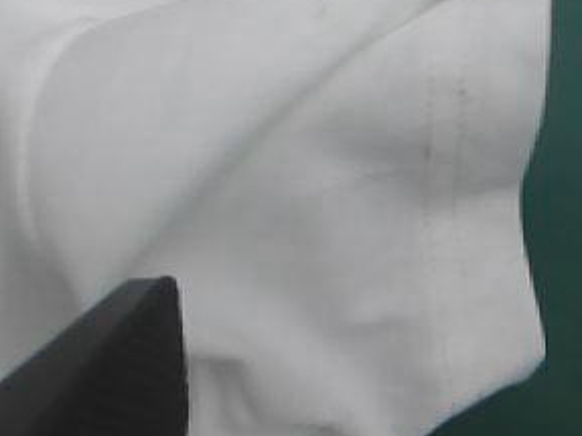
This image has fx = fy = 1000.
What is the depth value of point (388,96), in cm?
Somewhere near 18.9 cm.
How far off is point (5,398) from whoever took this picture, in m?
Estimated at 0.097 m.
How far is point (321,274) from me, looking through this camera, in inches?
8.2 in from the camera.
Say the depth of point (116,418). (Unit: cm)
That's 10.5 cm.
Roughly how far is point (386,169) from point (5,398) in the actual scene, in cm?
They're about 11.2 cm apart.
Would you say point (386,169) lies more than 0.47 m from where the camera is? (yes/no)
no
